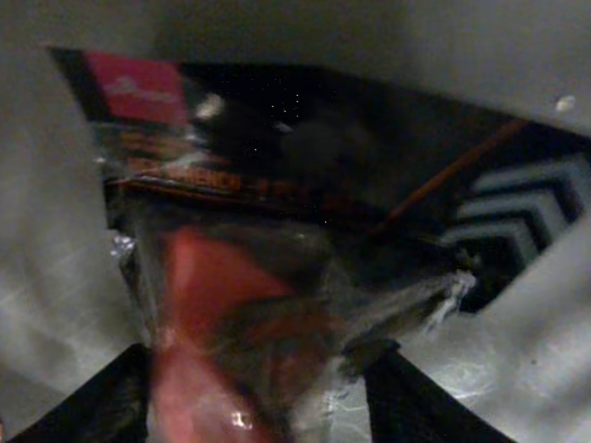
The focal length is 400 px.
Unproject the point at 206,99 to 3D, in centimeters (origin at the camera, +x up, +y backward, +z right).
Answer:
(2.3, -7.2, -1.7)

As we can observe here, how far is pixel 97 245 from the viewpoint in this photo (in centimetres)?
8.4

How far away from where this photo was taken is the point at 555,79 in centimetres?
7.7

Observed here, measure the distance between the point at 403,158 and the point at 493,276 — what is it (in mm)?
34

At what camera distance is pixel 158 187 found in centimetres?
7.7

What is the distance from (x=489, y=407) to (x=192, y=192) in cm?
9.1

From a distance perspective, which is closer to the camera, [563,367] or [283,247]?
[283,247]

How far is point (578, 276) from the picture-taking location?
92 millimetres

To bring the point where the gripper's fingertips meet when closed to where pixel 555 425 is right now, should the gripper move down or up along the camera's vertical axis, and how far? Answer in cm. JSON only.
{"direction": "down", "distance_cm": 1.8}

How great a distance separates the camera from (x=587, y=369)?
0.10 meters

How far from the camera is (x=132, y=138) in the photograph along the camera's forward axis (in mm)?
75

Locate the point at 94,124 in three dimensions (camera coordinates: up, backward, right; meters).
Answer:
(0.019, -0.075, -0.040)

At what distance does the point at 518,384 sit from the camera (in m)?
0.10

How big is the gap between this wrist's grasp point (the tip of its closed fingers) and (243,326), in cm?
3.1

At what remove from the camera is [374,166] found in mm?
78

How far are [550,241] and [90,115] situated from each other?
0.10 m

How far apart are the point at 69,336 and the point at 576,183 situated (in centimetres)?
11.6

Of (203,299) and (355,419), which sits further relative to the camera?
(355,419)

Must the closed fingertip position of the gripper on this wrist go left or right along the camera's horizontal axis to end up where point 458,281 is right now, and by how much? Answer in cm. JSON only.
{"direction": "right", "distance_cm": 4.3}

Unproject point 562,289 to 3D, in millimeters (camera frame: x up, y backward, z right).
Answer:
(-15, -93, 59)

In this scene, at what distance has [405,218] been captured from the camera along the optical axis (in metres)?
0.08

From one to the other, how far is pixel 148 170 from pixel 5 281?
0.05 m

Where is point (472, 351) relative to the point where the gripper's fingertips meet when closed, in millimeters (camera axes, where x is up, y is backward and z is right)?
(3, -3, 51)

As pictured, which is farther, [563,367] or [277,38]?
[563,367]

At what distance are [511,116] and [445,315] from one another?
4.4cm
